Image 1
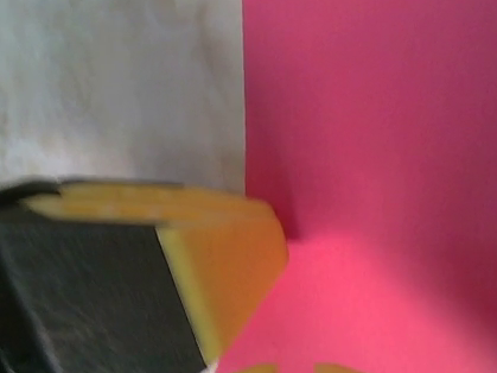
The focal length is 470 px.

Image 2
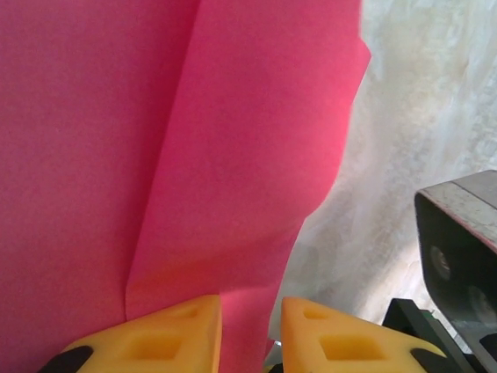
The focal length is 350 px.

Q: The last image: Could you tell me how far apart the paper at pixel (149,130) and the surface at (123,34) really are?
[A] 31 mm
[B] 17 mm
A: [B]
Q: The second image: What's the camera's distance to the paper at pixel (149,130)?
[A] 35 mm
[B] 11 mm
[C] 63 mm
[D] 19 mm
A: [C]
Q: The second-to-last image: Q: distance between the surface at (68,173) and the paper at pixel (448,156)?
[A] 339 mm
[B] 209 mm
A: [B]
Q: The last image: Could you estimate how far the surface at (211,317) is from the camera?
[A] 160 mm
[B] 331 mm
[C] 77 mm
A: [C]
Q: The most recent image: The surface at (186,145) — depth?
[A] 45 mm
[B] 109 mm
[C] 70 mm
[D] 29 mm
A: [C]
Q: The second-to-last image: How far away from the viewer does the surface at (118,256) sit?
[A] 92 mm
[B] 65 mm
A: [A]
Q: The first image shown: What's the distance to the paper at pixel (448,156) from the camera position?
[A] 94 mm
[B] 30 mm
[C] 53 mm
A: [A]
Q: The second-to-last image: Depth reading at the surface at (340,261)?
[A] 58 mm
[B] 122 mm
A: [B]
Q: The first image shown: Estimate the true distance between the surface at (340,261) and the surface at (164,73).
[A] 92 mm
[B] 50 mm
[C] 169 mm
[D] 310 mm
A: [A]
